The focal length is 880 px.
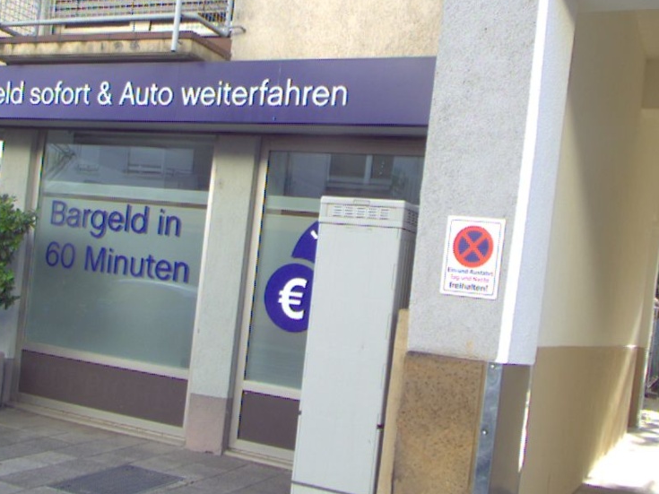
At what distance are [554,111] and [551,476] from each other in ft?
8.83

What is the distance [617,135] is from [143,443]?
467 centimetres

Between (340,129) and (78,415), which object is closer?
(340,129)

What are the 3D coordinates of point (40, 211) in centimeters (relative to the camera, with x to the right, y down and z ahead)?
(-246, -30, 736)

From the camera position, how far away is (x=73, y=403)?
7.38 metres

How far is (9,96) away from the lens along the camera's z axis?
23.8ft

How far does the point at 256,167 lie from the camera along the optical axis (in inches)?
272

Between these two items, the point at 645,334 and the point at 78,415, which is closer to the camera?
the point at 78,415

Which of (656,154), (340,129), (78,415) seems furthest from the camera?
(656,154)

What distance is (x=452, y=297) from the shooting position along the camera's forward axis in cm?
476

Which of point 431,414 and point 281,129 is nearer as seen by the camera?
point 431,414

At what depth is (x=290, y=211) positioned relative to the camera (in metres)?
6.85

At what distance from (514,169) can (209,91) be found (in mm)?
2675

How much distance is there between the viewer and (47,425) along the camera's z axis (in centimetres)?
716

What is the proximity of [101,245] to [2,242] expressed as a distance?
1.11m

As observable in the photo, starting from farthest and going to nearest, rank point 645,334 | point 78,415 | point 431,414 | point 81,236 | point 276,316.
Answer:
point 645,334, point 81,236, point 78,415, point 276,316, point 431,414

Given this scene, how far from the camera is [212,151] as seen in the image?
8.34 metres

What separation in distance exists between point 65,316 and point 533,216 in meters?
4.83

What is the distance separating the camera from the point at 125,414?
7.18m

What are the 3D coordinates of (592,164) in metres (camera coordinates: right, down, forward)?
(1.87, -0.56, 6.68)

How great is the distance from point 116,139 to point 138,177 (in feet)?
5.13

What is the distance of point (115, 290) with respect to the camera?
24.5ft

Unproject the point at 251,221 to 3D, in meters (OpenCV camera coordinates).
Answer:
(-0.62, -0.19, 6.87)
